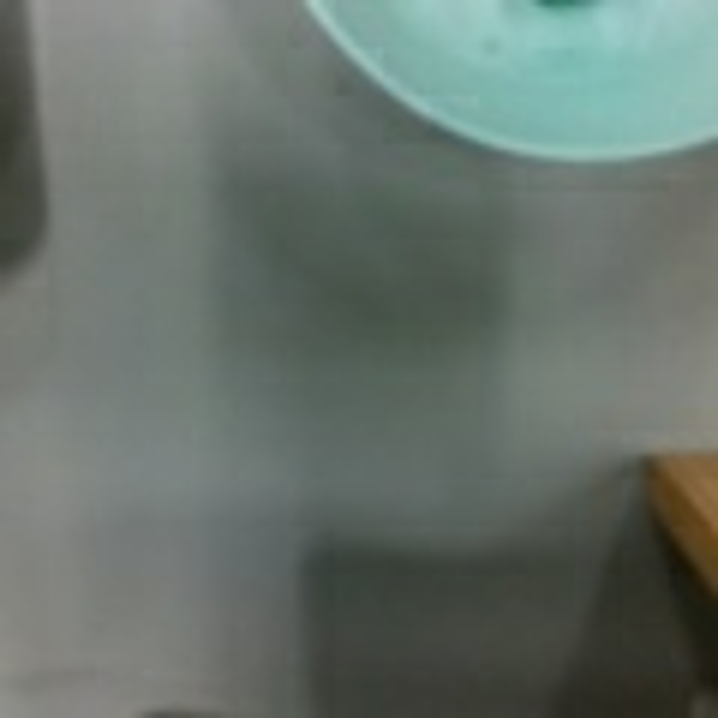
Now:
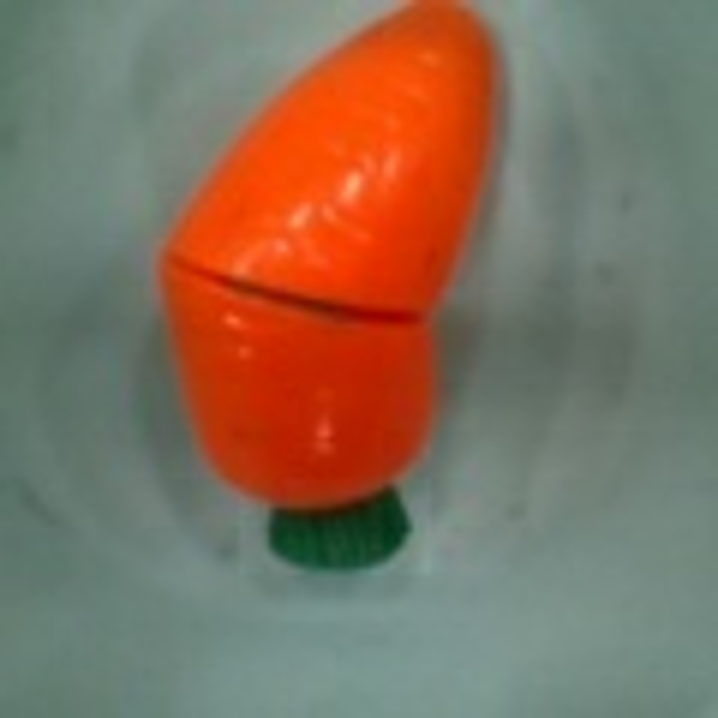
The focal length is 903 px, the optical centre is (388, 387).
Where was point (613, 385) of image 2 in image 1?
out of view
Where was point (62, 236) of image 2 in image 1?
out of view
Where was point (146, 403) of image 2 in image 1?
out of view
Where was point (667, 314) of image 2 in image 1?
out of view
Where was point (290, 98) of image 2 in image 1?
out of view
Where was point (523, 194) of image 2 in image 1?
out of view
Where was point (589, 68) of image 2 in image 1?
out of view
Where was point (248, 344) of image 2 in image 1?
out of view
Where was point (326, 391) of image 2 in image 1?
out of view
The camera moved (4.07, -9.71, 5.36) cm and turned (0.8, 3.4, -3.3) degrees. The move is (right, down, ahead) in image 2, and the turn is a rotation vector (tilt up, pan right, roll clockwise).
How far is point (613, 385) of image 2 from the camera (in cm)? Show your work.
In image 1: out of view, so can't triangulate
Depth by eye ≈ 14.2 cm
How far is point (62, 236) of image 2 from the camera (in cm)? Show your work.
In image 1: out of view, so can't triangulate
Depth by eye ≈ 13.4 cm
